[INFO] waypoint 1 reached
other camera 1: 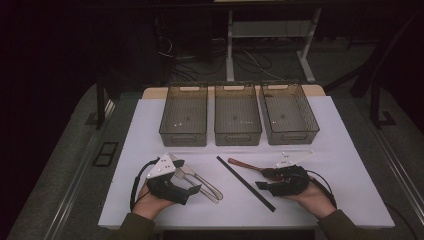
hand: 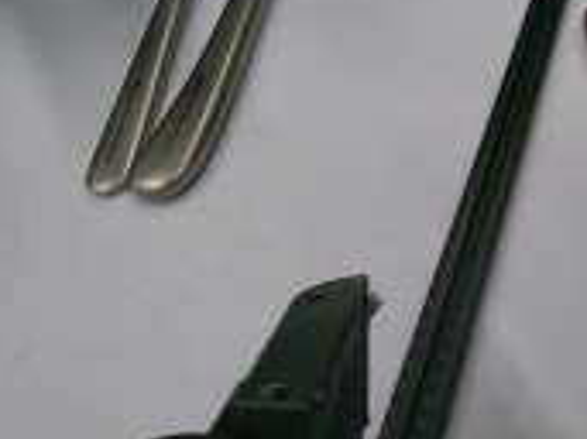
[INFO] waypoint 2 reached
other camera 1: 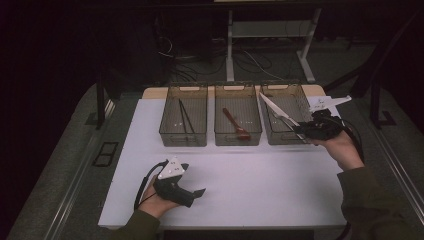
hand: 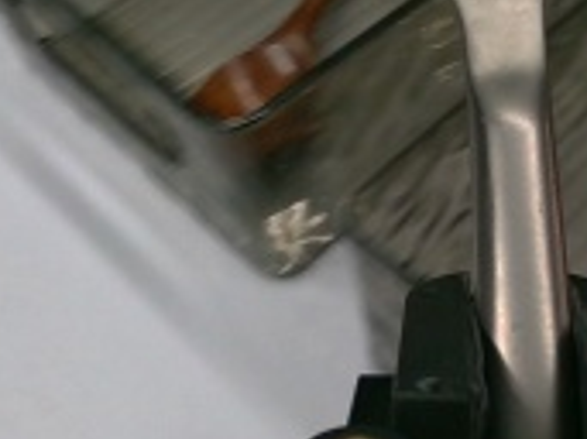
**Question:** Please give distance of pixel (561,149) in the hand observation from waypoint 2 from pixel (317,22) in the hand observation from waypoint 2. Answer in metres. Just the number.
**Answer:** 0.107

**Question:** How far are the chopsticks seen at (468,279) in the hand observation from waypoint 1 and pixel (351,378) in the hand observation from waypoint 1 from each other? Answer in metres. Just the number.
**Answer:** 0.083

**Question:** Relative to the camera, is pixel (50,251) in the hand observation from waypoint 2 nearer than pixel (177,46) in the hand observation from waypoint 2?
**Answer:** Yes

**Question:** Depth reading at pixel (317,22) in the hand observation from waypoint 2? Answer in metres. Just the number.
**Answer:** 0.299

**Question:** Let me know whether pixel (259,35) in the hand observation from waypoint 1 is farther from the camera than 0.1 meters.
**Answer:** Yes

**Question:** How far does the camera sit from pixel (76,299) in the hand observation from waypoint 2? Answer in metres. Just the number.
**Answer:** 0.252

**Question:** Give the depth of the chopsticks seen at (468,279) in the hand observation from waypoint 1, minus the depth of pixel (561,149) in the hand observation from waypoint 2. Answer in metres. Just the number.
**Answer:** -0.096

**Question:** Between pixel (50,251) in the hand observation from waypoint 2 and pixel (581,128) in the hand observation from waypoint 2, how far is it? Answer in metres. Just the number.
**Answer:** 0.188

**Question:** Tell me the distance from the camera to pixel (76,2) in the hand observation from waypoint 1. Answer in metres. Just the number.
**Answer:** 0.272

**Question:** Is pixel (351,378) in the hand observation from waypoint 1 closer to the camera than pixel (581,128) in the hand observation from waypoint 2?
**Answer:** Yes

